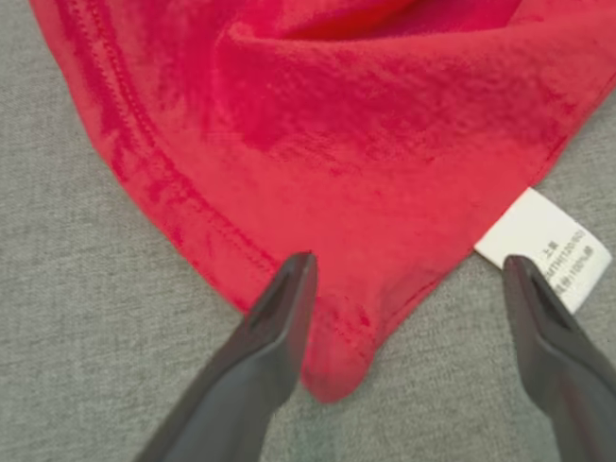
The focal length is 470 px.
### Verify: the surface at (248, 52) has smaller depth from the camera than the surface at (265, 318). Write 1 for yes and 0 for no.
0

### Need depth of the surface at (158, 204) from the camera. Answer in centimeters. No need to be exact.
14 cm

### How far back from the lens is the surface at (403, 10)? Answer in centimeters. No need to be exact.
16 cm

### The surface at (265, 318) is how far from the surface at (158, 204)? Answer in centimeters. No need to be exact.
7 cm

### Distance of the surface at (307, 225) from the lens? Answer in centimeters. No need to be exact.
14 cm

### What depth does the camera see the surface at (25, 23) at? Answer in centimeters. No need to be exact.
21 cm

